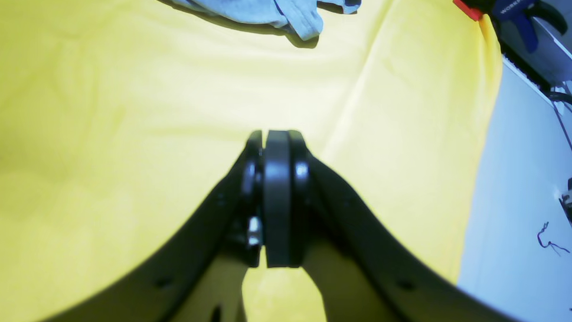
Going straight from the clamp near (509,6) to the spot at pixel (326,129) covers 0.41 metres.
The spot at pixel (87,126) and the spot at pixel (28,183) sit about 0.06 metres from each other.
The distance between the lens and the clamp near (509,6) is 0.53 metres.
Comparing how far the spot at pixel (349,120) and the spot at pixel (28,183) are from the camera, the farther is the spot at pixel (349,120).
